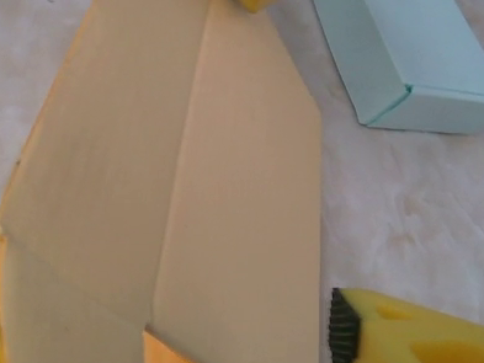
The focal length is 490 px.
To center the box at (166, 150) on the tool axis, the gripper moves 1 inch to the left and 1 inch up.
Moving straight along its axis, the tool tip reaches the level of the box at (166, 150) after 1 inch.
